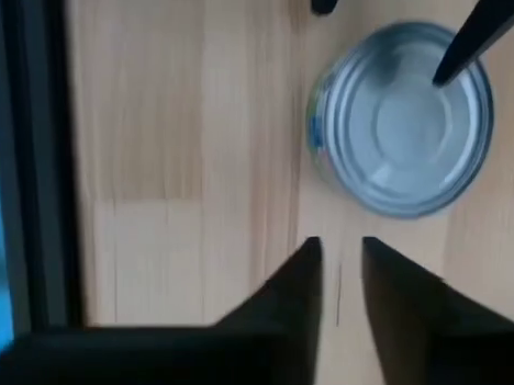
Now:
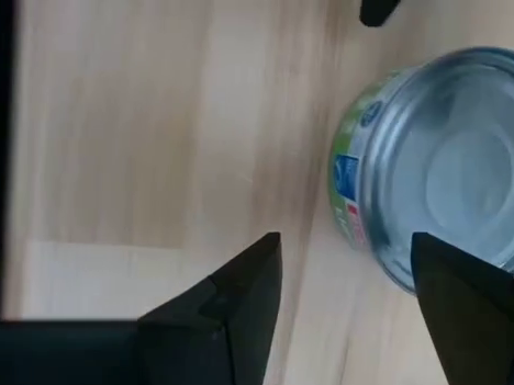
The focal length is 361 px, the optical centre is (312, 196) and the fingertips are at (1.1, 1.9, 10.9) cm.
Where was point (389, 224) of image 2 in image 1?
[351, 162]
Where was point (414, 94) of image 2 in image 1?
[356, 64]
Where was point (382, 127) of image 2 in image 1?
[336, 92]
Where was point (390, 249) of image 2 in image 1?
[357, 183]
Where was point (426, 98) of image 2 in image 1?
[368, 64]
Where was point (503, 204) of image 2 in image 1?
[442, 140]
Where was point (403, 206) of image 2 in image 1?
[361, 147]
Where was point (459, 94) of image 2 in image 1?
[395, 60]
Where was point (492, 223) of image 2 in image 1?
[434, 155]
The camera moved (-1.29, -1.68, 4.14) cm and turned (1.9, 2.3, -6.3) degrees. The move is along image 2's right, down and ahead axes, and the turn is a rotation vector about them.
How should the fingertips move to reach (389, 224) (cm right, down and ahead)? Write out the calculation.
Same point in image 1: (351, 162)
Lens distortion: small
With the camera's turn undone = (351, 162) rotated by (-1.9, -2.3, 6.3) degrees = (339, 178)
Disparity in x = 339 - 389 = -50 px
Pixels from centre = 339 - 312 = 27 px
Depth = (focal length * move right - pixels from centre * move ahead) / disparity = (361 * (-1.29) - 27 * 4.14) / (-50) = (-465.69 - 111.78) / (-50) = -577.47 / (-50) = 11.5 cm
Right of the camera = (x - centre x) * depth / focal length = (389 - 312) * 11.5 / 361 = 2.5 cm
Down from the camera = (y - centre y) * depth / focal length = (224 - 196) * 11.5 / 361 = 0.9 cm
From the fingertips = (right, down, depth) - fingertips = (2.5, 0.9, 11.5) - (1.1, 1.9, 10.9) = (1.4, -1.0, 0.6) cm
Between the fingers? maybe
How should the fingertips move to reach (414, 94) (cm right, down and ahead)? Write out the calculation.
Same point in image 1: (356, 64)
Lens distortion: small
With the camera's turn undone = (356, 64) rotated by (-1.9, -2.3, 6.3) degrees = (354, 83)
Disparity in x = 354 - 414 = -60 px
Pixels from centre = 354 - 312 = 42 px
Depth = (focal length * move right - pixels from centre * move ahead) / disparity = (361 * (-1.29) - 42 * 4.14) / (-60) = (-465.69 - 173.88) / (-60) = -639.57 / (-60) = 10.7 cm
Right of the camera = (x - centre x) * depth / focal length = (414 - 312) * 10.7 / 361 = 3.0 cm
Down from the camera = (y - centre y) * depth / focal length = (94 - 196) * 10.7 / 361 = -3.0 cm
From the fingertips = (right, down, depth) - fingertips = (3.0, -3.0, 10.7) - (1.1, 1.9, 10.9) = (1.9, -4.9, -0.2) cm
Between the fingers? no
